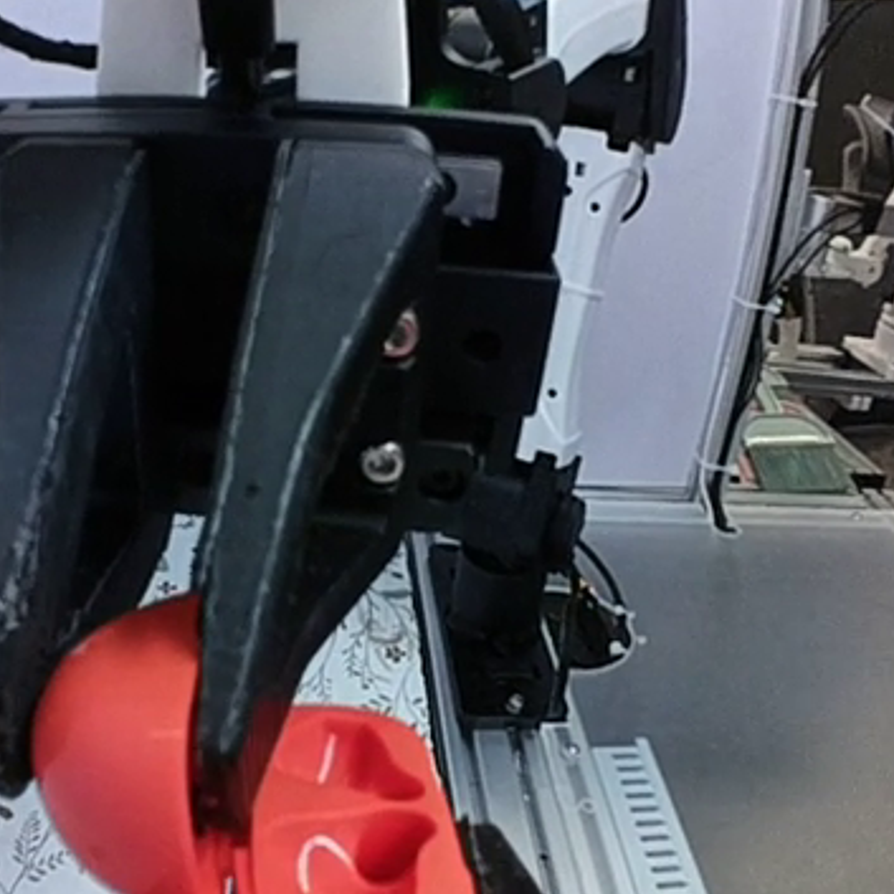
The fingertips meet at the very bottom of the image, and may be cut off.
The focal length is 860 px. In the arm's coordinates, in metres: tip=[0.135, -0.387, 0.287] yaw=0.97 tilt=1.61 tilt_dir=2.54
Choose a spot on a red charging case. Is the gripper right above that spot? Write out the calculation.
Red charging case: pixel (353, 887)
Where the gripper would land: (339, 859)
Gap right in the image ≈ 0.000 m
Gap up in the image ≈ -0.018 m
Image right, in the arm's axes = (cos(yaw), sin(yaw)) = (cos(0.97), sin(0.97)) = (0.565, 0.825)
Image up, in the arm's axes = (-sin(yaw), cos(yaw)) = (-0.825, 0.565)
Move = gap right * image right + gap up * image up = 0.000 * (0.565, 0.825) + (-0.018) * (-0.825, 0.565) = (0.015, -0.010) m
Goal = tip + move = (0.135, -0.387) + (0.015, -0.010) = (0.150, -0.397) m
Length of the move = sqrt(0.015^2 + (-0.010)^2) = 0.018 m
Lined up (within 0.02 m)? 0.018 < 0.02, so yes
